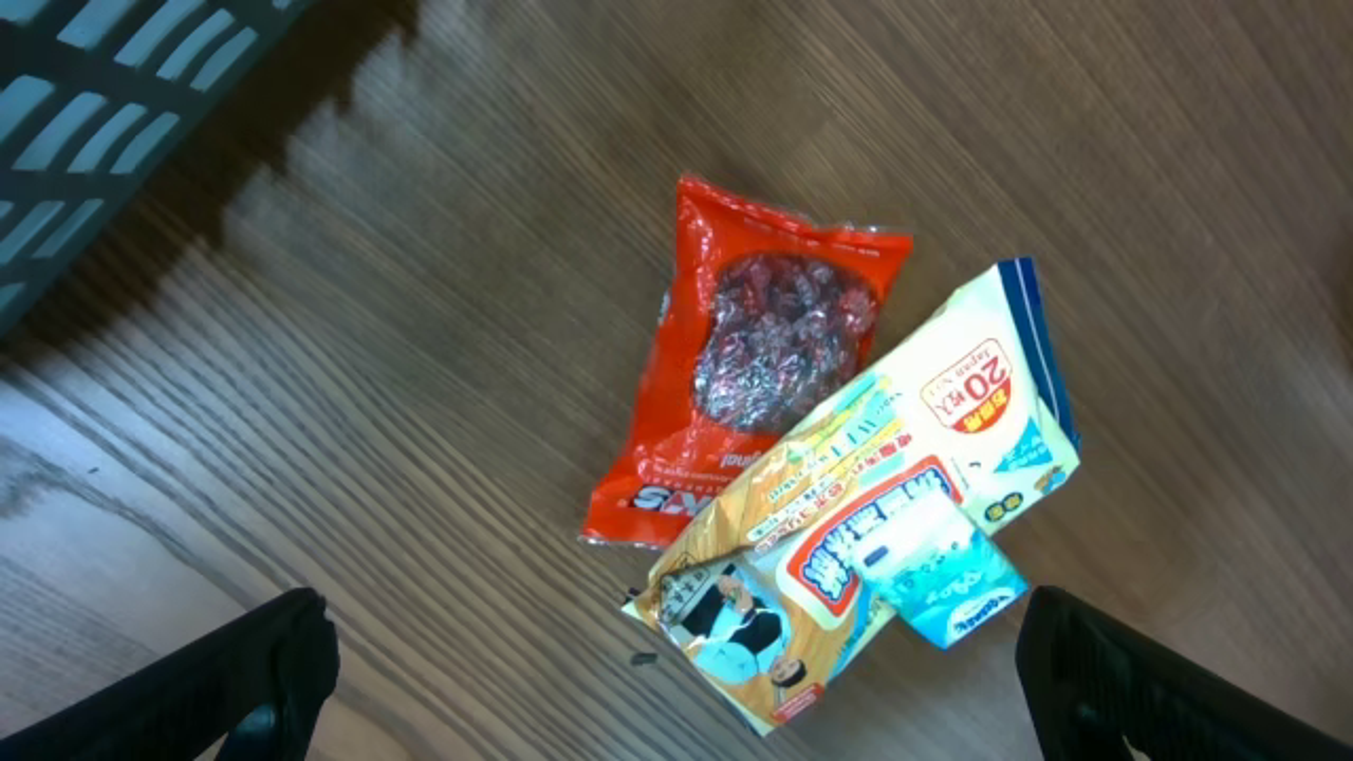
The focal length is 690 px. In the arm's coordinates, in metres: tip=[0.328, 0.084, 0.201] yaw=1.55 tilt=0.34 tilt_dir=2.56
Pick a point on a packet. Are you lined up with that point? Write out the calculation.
Packet: pixel (946, 423)
Spot straight below the gripper: (585, 379)
Error right in the image ~ 0.145 m
Error up in the image ~ -0.015 m
Image right, in the arm's axes = (cos(yaw), sin(yaw)) = (cos(1.55), sin(1.55)) = (0.021, 1.000)
Image up, in the arm's axes = (-sin(yaw), cos(yaw)) = (-1.000, 0.021)
Move = error right * image right + error up * image up = 0.145 * (0.021, 1.000) + (-0.015) * (-1.000, 0.021) = (0.018, 0.145) m
New position = tip + move = (0.328, 0.084) + (0.018, 0.145) = (0.346, 0.229) m
Length of the move = sqrt(0.018**2 + 0.145**2) = 0.146 m
Lined up (within 0.02 m)? 0.146 >= 0.02, so no
